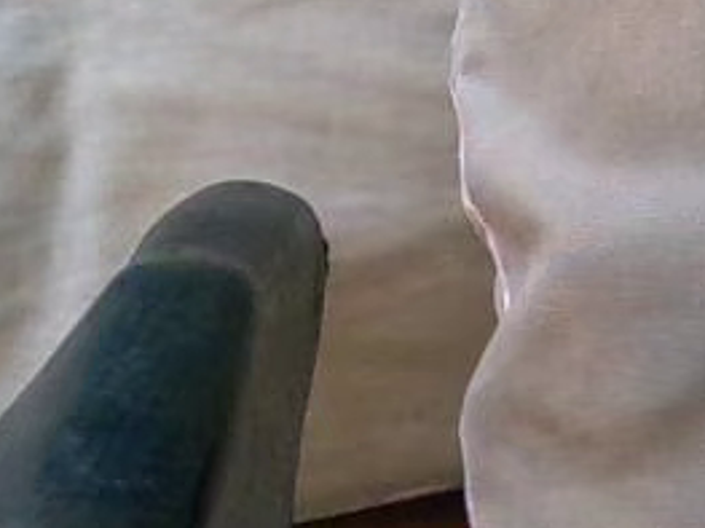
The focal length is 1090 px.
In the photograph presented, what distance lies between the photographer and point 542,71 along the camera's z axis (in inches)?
6.14

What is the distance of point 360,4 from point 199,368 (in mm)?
185

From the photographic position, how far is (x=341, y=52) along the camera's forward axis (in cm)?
24.2

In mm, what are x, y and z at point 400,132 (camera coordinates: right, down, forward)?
(11, -29, 239)

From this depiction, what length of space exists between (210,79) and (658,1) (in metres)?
0.133

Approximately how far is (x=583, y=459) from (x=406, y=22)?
0.114 metres

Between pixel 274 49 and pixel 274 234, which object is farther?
pixel 274 49

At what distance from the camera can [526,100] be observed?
159mm

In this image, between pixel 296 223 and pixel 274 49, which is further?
pixel 274 49

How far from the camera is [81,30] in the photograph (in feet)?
0.862

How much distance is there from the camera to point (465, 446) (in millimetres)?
185

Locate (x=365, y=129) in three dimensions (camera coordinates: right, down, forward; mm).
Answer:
(3, -30, 241)

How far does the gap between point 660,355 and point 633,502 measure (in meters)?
0.027

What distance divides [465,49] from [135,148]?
0.111 metres

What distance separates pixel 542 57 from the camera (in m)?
0.156

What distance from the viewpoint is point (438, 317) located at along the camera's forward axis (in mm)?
248

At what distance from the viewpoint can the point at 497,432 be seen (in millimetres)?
175

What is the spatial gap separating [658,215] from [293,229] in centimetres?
6.7

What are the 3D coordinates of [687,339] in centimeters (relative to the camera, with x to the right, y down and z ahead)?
(4.6, 1.0, 14.3)

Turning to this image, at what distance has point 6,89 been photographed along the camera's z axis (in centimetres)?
26.8
